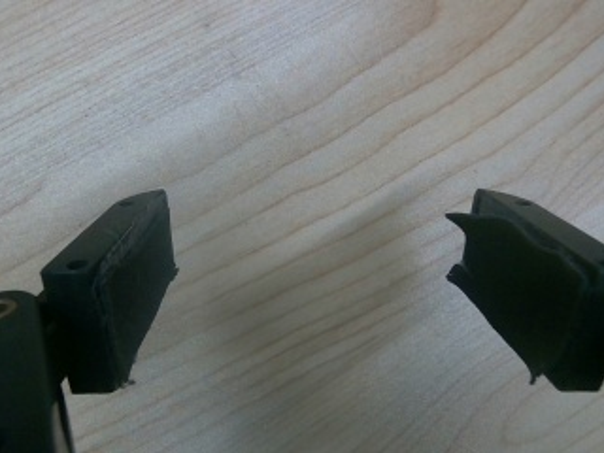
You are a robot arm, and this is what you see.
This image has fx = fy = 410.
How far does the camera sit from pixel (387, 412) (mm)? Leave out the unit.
118
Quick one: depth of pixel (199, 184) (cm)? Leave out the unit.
11.9
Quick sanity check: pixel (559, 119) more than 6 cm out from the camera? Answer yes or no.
Yes
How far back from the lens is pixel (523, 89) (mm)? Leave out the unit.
126
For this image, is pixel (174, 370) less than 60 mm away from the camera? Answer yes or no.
No
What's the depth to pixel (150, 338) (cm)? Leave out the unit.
11.5
